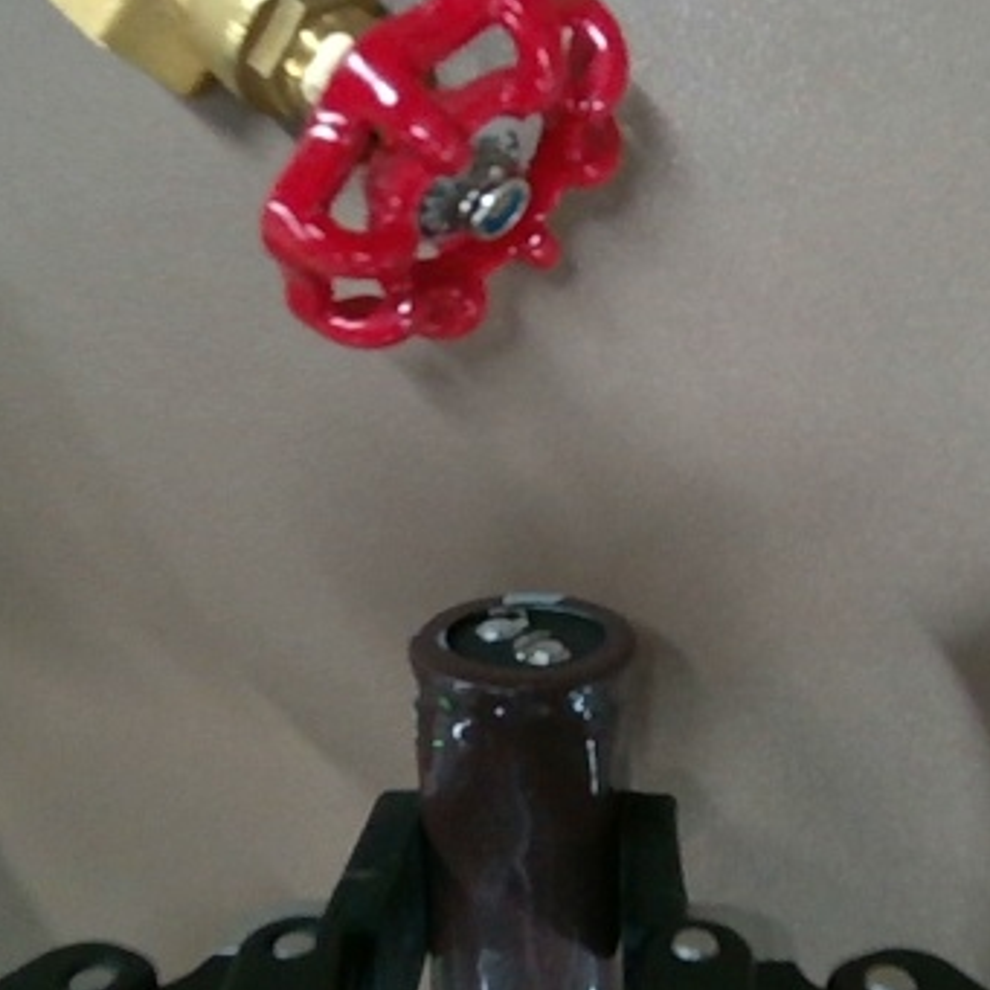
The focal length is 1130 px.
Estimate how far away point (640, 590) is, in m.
0.170
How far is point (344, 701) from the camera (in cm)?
18.0
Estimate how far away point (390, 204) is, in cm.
12.2
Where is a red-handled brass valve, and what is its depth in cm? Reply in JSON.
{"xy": [413, 140], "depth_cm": 11.7}
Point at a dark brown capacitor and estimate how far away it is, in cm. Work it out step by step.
Location: (524, 837)
Edge pixels: (428, 841), (611, 841)
Size in the image = 611 - 428 = 183 px
Actual size: about 2.4 cm
Distance from the camera = focal length * actual size / size in the image = 1130 * 2.4 / 183 = 14.8 cm
